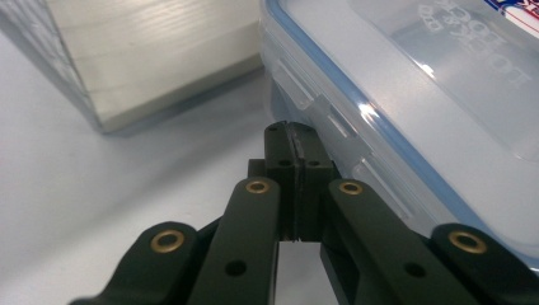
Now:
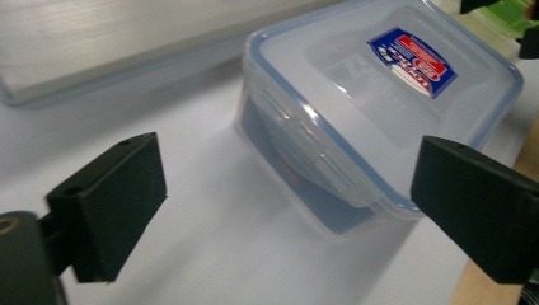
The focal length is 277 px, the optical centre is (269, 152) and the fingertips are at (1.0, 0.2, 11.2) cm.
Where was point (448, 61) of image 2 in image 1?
out of view
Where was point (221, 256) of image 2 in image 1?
out of view
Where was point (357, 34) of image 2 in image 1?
out of view
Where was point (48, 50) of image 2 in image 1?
[140, 66]
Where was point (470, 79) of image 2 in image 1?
out of view
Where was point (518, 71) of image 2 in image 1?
out of view
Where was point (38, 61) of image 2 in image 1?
[128, 81]
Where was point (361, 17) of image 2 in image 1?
out of view
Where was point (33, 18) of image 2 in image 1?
[125, 28]
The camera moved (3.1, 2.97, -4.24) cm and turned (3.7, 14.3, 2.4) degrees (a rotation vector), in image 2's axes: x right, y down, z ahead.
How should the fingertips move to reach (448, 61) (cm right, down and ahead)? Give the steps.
Match in image 1: out of view, so can't triangulate
Estimated depth ≈ 20.0 cm
Right of the camera ≈ 13.0 cm
Down from the camera ≈ -6.7 cm
Offset = (right, down, depth) - fingertips = (13.0, -6.7, 20.0) - (1.0, 0.2, 11.2) = (12.0, -6.9, 8.8) cm
Between the fingers? no
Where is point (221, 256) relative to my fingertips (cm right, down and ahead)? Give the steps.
Match in image 1: out of view, so can't triangulate
Estimated depth ≈ 14.9 cm
Right of the camera = (x - centre x) * depth / focal length = (221 - 269) * 14.9 / 277 = -2.6 cm
Down from the camera = (y - centre y) * depth / focal length = (256 - 152) * 14.9 / 277 = 5.6 cm
Offset = (right, down, depth) - fingertips = (-2.6, 5.6, 14.9) - (1.0, 0.2, 11.2) = (-3.6, 5.4, 3.7) cm
Between the fingers? no
